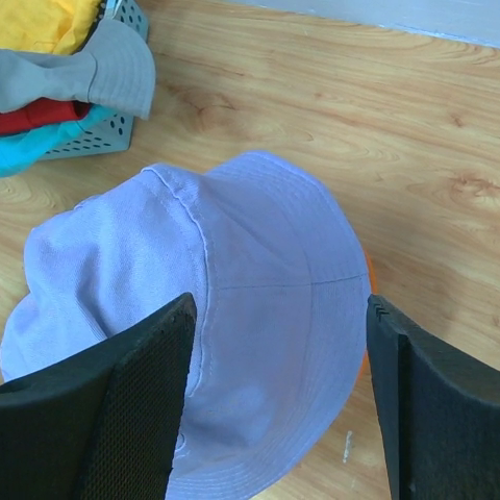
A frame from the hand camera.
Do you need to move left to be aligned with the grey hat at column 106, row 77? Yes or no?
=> Yes
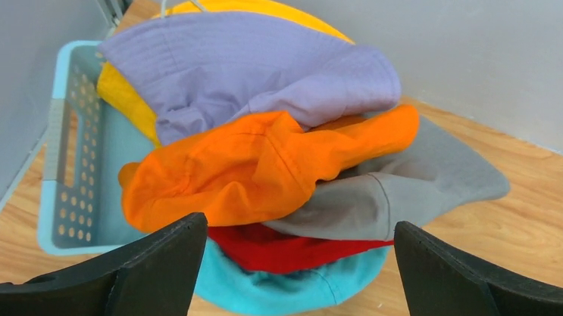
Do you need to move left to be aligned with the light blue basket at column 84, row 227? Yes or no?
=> Yes
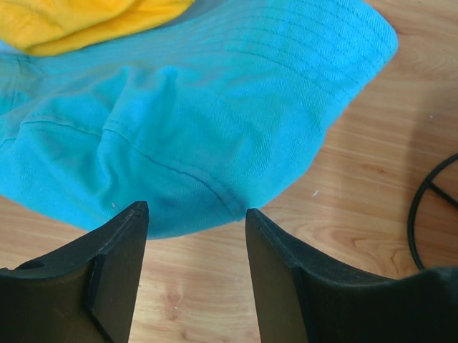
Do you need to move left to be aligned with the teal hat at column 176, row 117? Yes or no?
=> Yes
